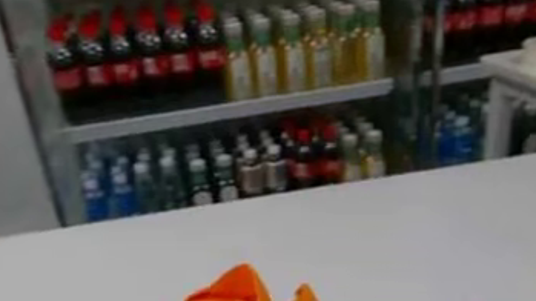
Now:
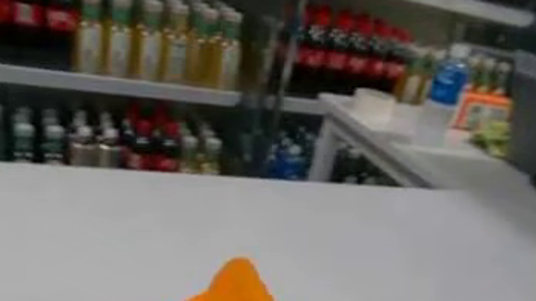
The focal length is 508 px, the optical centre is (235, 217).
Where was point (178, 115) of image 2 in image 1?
[333, 116]
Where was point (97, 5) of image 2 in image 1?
[239, 35]
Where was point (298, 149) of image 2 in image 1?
[465, 120]
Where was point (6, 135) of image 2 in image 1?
[184, 174]
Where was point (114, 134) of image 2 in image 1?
[276, 149]
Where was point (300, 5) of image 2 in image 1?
out of view
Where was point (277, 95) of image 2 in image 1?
[433, 70]
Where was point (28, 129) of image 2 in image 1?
[200, 164]
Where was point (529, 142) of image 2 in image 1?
out of view
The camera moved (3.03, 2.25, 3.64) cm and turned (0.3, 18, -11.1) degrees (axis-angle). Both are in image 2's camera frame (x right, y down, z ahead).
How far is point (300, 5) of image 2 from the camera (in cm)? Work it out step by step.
Match in image 1: out of view, so can't triangulate
Depth by eye ≈ 120.5 cm
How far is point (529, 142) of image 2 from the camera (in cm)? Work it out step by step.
Match in image 1: out of view, so can't triangulate
Depth by eye ≈ 99.4 cm
